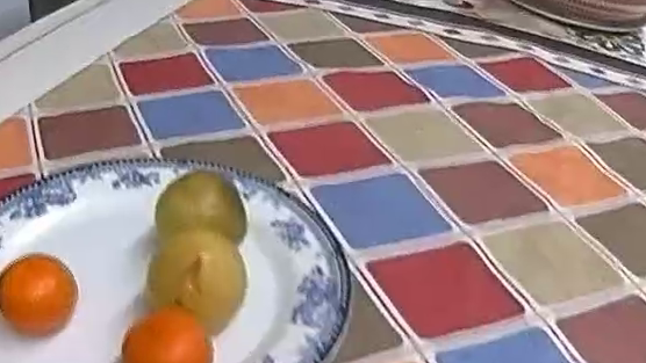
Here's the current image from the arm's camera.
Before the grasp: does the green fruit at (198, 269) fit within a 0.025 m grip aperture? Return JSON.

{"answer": false}

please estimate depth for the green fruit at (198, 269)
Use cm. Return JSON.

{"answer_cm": 31.8}

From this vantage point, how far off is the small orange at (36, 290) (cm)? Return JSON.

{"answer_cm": 32.1}

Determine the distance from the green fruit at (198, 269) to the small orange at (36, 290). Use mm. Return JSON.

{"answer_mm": 78}

